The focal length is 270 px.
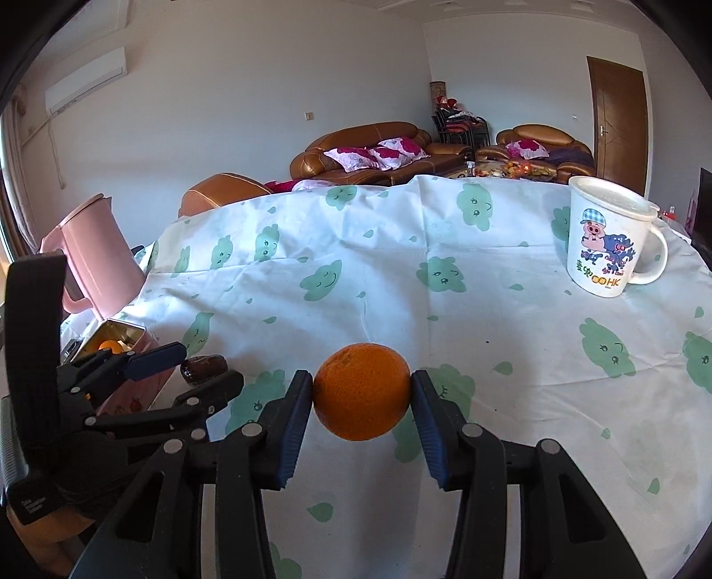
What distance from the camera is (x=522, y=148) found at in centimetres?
238.2

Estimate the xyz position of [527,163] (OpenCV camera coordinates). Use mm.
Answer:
(1316, -1124, 1632)

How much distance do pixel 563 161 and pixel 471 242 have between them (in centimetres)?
332.4

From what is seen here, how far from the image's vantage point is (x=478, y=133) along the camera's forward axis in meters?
3.067

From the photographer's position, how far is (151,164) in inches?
61.56

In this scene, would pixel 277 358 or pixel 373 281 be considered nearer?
pixel 277 358

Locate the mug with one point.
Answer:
[610, 236]

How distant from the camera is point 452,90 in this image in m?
3.151

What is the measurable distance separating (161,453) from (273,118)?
293.0 cm

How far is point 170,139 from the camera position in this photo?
5.181 ft

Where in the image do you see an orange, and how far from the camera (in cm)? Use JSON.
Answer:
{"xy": [362, 392], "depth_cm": 10.5}

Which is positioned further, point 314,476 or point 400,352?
point 400,352

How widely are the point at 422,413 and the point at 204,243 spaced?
0.445 m

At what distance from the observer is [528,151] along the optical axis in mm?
2332

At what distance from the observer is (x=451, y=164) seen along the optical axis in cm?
266.2

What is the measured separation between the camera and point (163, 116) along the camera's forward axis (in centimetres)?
143.2

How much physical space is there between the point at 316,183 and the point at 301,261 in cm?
125.2

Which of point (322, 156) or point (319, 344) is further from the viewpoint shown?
point (322, 156)

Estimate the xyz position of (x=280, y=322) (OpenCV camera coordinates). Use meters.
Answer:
(-0.073, 0.014, 0.245)
